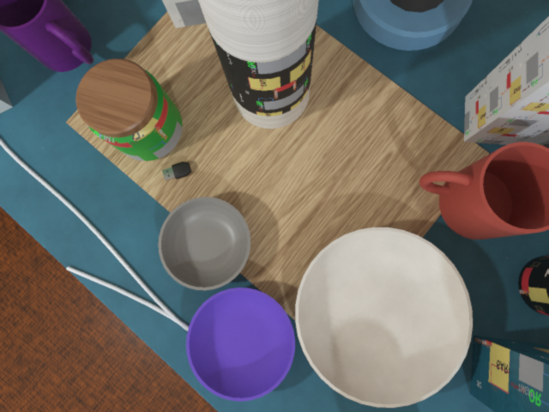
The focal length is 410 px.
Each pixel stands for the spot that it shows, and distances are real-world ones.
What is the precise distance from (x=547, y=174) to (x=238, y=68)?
29.4cm

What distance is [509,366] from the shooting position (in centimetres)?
35.2

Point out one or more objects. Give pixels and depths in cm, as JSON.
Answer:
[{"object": "plug", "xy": [177, 171], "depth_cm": 45.4}, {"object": "jar", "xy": [129, 109], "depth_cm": 37.5}, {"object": "bowl", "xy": [204, 243], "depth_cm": 44.6}]

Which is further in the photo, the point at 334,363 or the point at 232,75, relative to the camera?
the point at 334,363

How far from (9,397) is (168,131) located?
3.675ft

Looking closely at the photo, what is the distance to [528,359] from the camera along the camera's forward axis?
0.33 meters

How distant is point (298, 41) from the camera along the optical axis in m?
0.30

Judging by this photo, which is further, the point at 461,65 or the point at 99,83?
the point at 461,65

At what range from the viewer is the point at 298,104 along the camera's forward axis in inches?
16.80

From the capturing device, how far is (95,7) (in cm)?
49.8

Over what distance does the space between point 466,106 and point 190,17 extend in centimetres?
33.1

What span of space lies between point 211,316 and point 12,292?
101.9 cm

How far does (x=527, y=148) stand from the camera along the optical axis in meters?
0.36

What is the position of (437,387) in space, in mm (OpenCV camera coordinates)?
(156, 174, 388)

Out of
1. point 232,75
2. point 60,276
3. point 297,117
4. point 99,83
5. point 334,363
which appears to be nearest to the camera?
point 232,75

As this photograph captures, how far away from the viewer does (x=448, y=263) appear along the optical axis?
0.41m

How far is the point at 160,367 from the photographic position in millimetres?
1121

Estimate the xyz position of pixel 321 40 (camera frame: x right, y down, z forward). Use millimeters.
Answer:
(55, -194, 477)
